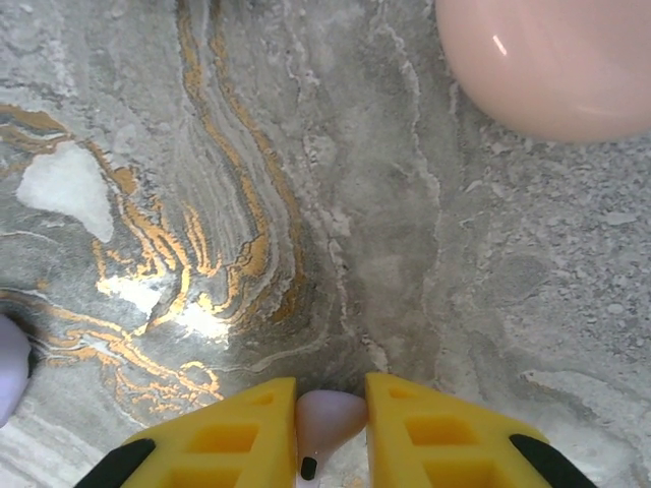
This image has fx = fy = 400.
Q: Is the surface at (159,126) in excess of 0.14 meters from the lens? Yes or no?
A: no
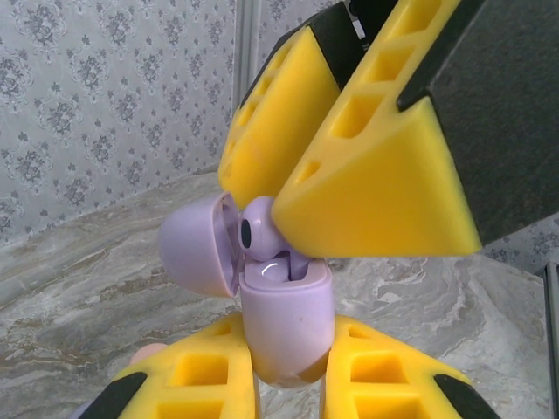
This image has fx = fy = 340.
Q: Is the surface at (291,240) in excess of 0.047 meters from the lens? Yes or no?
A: yes
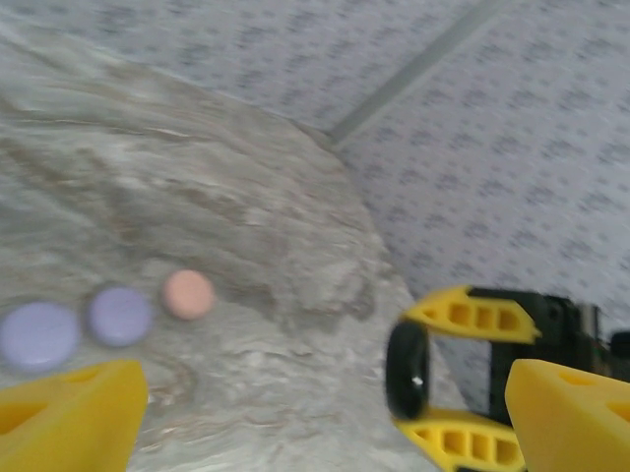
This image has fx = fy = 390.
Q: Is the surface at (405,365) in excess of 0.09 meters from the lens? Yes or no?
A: yes
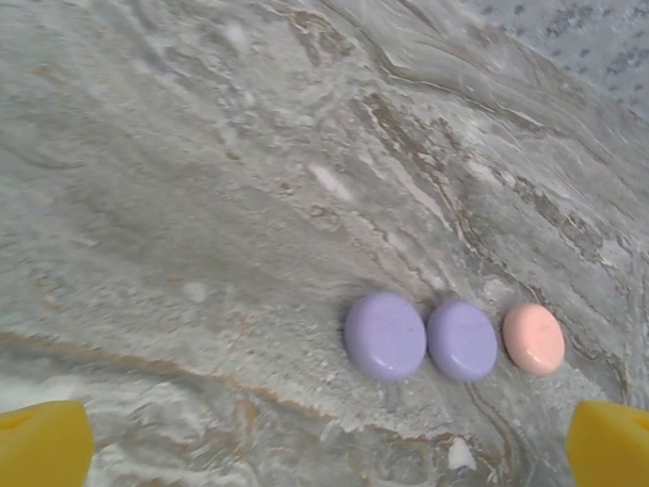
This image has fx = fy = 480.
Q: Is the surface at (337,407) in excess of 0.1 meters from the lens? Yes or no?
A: yes
